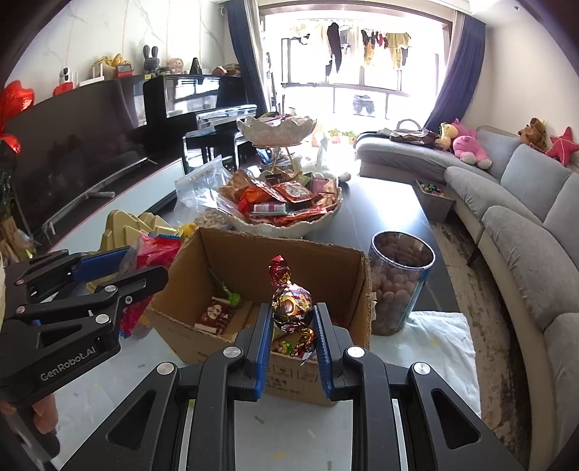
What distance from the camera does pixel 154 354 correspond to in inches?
11.13

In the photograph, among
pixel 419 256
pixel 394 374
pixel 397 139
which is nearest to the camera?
pixel 394 374

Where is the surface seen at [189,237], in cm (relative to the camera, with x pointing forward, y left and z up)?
(27.9, 13.9, 1.6)

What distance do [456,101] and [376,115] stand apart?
1.888 metres

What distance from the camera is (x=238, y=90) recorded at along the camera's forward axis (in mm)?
2080

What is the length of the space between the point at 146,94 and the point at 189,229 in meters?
1.635

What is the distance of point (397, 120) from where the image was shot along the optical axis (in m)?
3.087

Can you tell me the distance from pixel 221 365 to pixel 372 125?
423.5 centimetres

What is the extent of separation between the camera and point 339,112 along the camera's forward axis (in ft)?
11.178

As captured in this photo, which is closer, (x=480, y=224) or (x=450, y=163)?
(x=480, y=224)

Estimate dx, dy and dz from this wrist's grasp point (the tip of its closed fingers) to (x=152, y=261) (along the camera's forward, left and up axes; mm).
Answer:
(2, 97, 29)

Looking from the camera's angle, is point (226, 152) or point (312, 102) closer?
point (226, 152)

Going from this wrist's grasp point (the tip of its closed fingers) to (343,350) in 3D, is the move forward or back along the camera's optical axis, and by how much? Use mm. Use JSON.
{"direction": "back", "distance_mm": 51}

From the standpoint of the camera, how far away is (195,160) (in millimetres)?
1868

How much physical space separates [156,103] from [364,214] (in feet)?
5.549

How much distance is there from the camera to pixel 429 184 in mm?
1461

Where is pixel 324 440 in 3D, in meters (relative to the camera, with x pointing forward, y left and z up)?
(0.198, -0.039, -0.234)

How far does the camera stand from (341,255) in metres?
0.261

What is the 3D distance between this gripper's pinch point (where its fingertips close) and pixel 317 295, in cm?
18.7

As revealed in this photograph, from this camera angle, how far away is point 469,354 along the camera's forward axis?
0.258 meters

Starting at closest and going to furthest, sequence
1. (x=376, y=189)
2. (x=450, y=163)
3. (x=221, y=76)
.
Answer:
(x=376, y=189)
(x=450, y=163)
(x=221, y=76)

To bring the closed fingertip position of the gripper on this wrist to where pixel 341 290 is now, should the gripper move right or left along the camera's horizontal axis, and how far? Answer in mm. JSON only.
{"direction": "right", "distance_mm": 64}

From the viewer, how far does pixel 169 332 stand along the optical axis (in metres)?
0.199

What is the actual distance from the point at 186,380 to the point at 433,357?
0.361m

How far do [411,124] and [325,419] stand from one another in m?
3.784

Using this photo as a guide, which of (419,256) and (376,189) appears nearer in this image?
(419,256)

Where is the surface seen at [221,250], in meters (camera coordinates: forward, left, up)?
(0.307, 0.101, -0.001)
